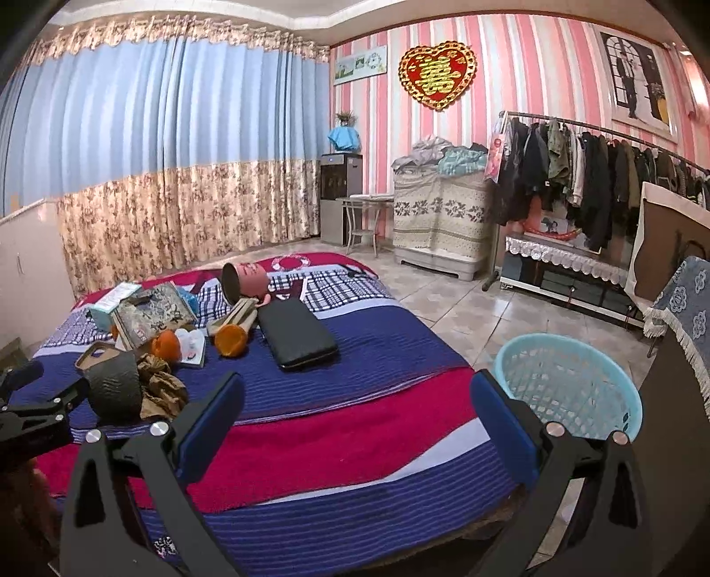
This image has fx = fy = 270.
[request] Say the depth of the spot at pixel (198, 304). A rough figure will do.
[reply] 0.4 m
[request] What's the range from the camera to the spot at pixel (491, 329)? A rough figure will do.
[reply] 1.4 m
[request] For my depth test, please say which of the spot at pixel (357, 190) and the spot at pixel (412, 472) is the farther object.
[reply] the spot at pixel (357, 190)
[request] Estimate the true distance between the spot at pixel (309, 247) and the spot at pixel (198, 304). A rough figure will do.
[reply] 2.6 m
